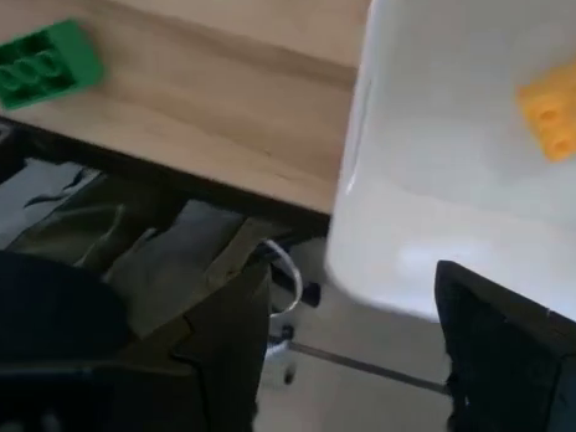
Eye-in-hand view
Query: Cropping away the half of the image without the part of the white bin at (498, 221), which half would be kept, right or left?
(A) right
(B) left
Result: (A)
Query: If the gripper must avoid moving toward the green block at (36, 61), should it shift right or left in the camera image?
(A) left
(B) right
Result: (B)
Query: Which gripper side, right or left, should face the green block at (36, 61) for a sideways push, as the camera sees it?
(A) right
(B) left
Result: (B)
